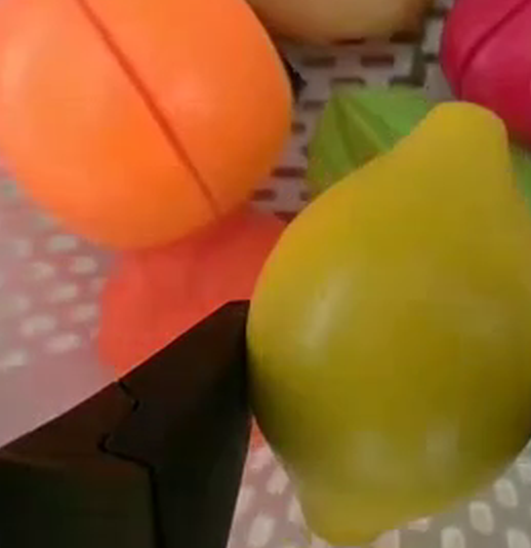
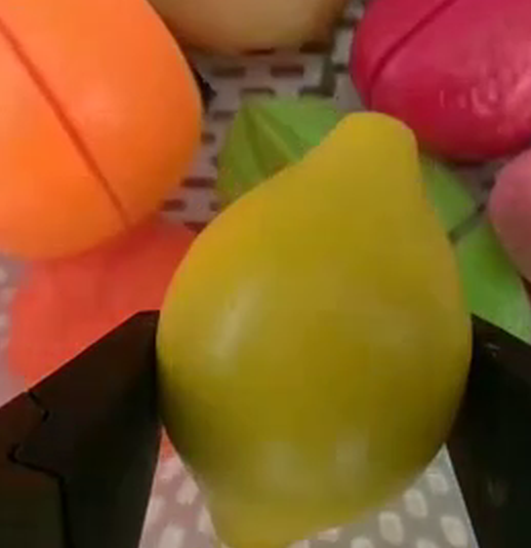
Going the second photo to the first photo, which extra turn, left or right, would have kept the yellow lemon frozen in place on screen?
right
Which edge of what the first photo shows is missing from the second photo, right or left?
left
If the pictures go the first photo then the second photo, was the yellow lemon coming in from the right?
yes
